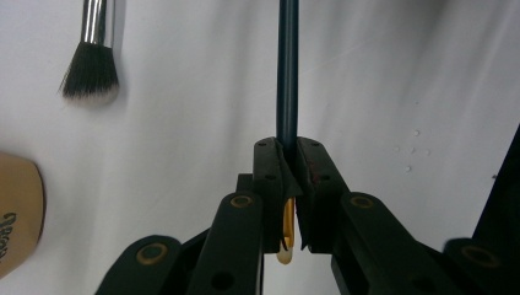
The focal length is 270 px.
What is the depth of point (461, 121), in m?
0.158
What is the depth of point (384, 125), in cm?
15.9
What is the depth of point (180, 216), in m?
0.173
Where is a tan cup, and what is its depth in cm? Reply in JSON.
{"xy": [17, 213], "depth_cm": 14.9}
